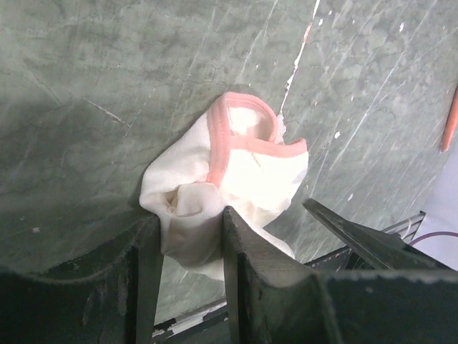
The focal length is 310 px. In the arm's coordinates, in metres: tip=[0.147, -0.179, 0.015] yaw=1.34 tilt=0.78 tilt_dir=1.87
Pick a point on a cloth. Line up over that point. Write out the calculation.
Cloth: at (229, 165)
Spot straight below the gripper: (191, 210)
Error right in the picture ≈ 0.025 m
Error up in the picture ≈ 0.016 m
Picture right, in the arm's axes = (cos(yaw), sin(yaw)) = (cos(1.34), sin(1.34)) = (0.229, 0.973)
Picture up, in the arm's axes = (-sin(yaw), cos(yaw)) = (-0.973, 0.229)
Move = error right × picture right + error up × picture up = 0.025 × (0.229, 0.973) + 0.016 × (-0.973, 0.229) = (-0.010, 0.028) m
Target = tip + move = (0.147, -0.179) + (-0.010, 0.028) = (0.137, -0.151) m
Distance to move = √((-0.010)² + 0.028²) = 0.030 m
Lined up to begin with (within 0.02 m)? 0.030 ≥ 0.02, so no
